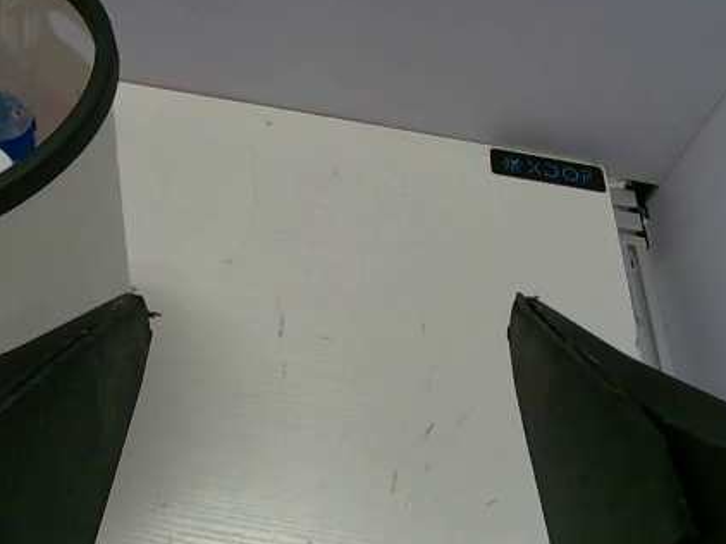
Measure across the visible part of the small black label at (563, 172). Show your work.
Physical size ≈ 11.1 cm
Endpoints: (491, 160), (604, 180)
Apparent size = √((604 − 491)² + (180 − 160)²) = 115 px
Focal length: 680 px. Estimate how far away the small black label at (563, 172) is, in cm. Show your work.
Depth = focal length × physical size ÷ apparent size = 680 × 11.1 ÷ 115 = 65.6 cm
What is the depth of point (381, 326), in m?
0.50
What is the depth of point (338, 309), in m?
0.51
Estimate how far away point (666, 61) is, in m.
0.55
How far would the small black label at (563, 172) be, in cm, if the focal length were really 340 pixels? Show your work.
Depth = focal length × physical size ÷ apparent size = 340 × 11.1 ÷ 115 = 32.8 cm
